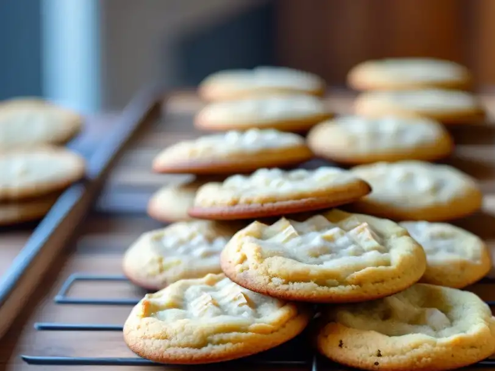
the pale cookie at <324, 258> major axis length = 7.5 cm
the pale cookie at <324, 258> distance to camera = 45.4 cm
